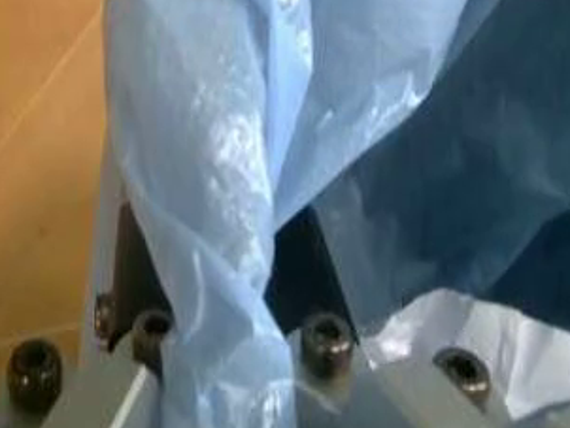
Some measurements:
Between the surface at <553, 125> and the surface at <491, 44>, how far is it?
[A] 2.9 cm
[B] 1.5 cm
A
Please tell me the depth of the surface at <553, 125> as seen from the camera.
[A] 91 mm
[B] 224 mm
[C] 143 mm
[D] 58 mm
B
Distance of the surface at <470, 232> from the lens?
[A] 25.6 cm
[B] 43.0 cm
A
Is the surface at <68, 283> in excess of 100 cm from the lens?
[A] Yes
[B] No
B
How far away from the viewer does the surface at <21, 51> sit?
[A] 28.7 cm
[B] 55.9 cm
B
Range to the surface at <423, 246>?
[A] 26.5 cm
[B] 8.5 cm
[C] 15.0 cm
A
